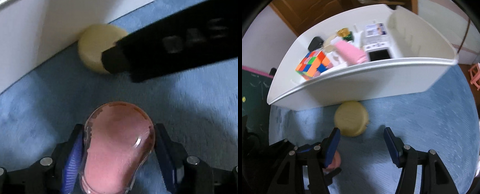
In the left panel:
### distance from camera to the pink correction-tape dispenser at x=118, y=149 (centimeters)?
approx. 10.4 centimeters

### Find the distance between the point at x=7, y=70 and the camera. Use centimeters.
approx. 12.4 centimeters

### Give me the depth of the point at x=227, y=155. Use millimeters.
approx. 133 millimeters

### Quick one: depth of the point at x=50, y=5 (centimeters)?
approx. 10.8 centimeters

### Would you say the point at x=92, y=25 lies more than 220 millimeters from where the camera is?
no

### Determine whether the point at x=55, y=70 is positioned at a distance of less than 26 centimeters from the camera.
yes

